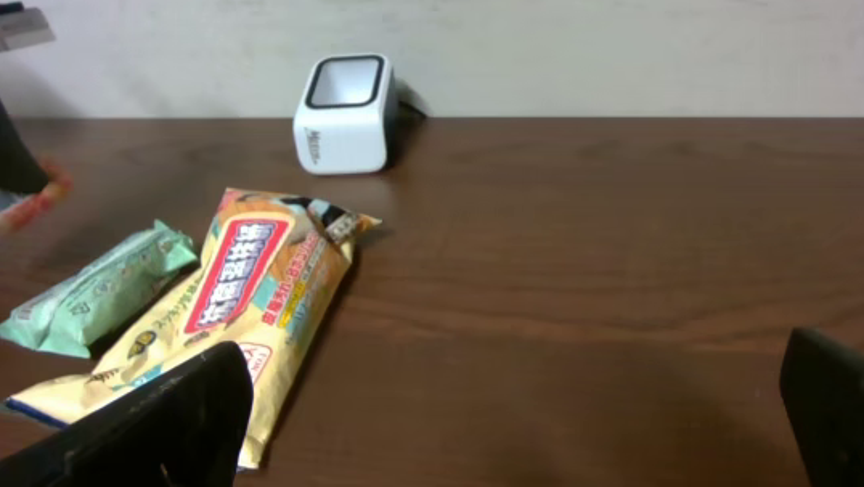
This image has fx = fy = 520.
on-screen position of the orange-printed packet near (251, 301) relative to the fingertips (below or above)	above
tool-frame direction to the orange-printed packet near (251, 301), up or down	down
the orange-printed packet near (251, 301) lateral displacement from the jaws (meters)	left 0.149
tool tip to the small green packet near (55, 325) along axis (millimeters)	179
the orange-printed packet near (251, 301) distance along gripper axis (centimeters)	17.6
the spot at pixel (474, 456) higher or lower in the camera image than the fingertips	lower
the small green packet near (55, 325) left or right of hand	left
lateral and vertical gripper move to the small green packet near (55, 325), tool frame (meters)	left 0.275 and down 0.131
